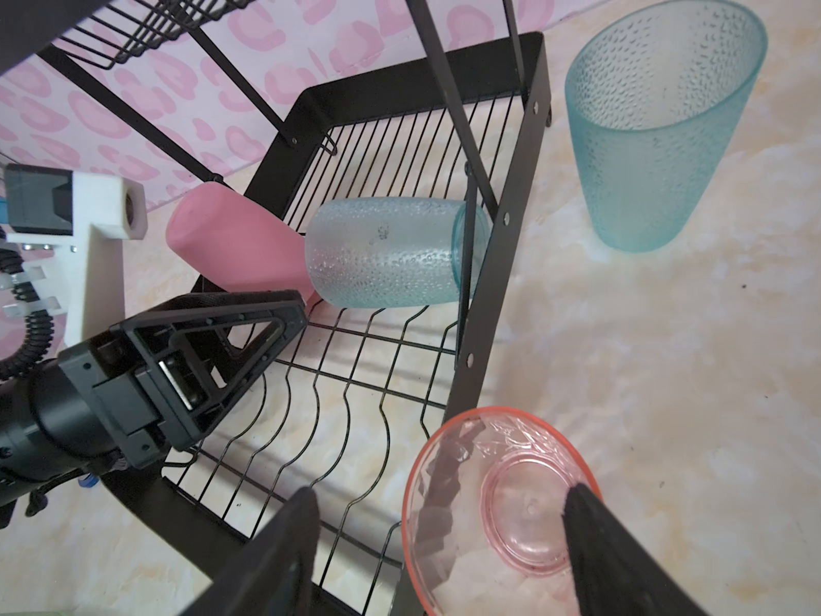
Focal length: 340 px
Compute the lateral displacement of the frosted tumbler at (661, 78) from the center of the fingertips. Measure in m. Tell me briefly. -> Just about 0.130 m right.
Compute the lateral displacement of the dish rack at (407, 373) from the center of the fingertips. Measure in m. Tell me briefly. -> Just about 0.021 m left.
What is the depth gap between the gripper fingertips and the dish rack at (407, 373), along the approach direction only in m? Answer in a sentence. -> I'd say 0.162 m.
Forward distance along the gripper's pointing direction, fingertips to the frosted tumbler at (661, 78) in m? Tell me briefly. -> Roughly 0.168 m.
